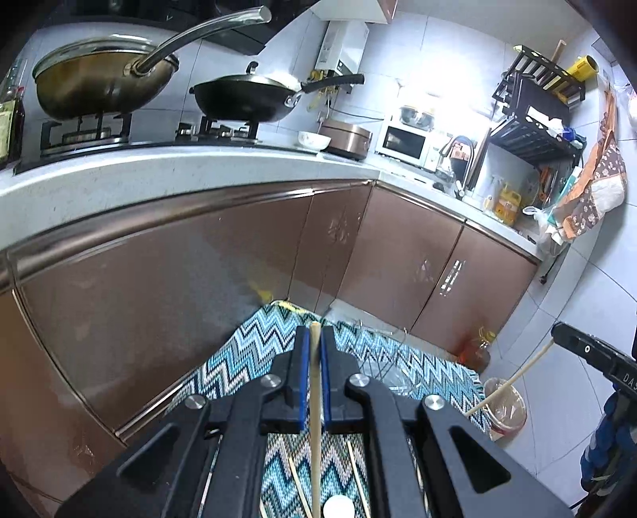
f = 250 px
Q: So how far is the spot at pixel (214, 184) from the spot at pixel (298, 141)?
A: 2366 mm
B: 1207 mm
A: B
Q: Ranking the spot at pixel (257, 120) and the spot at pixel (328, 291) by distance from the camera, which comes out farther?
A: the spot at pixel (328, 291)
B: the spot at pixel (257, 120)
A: A
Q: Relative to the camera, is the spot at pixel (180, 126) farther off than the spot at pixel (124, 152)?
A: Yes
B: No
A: A
